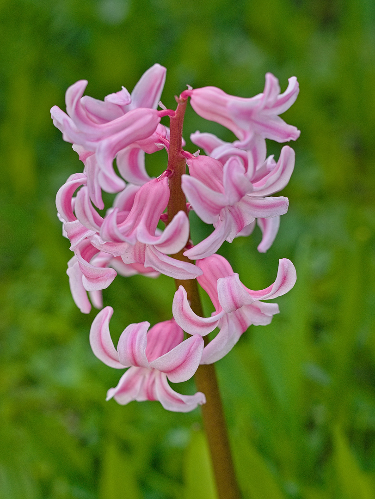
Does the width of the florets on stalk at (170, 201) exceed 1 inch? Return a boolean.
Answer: True
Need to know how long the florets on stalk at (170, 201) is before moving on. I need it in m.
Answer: 0.103 metres.
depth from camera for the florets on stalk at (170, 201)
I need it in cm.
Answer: 27.1 centimetres.
